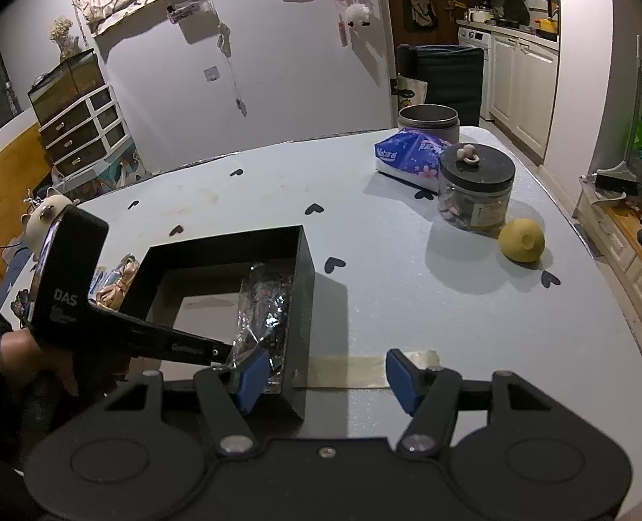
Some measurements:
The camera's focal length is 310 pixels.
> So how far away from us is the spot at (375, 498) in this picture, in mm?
39 millimetres
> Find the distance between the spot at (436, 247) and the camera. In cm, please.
35.1 centimetres
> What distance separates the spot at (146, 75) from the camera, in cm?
97.4 centimetres
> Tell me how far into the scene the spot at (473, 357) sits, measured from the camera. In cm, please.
24.9 centimetres
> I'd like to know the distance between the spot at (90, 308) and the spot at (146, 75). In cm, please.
130.9 centimetres
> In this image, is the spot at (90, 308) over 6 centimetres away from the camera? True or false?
true
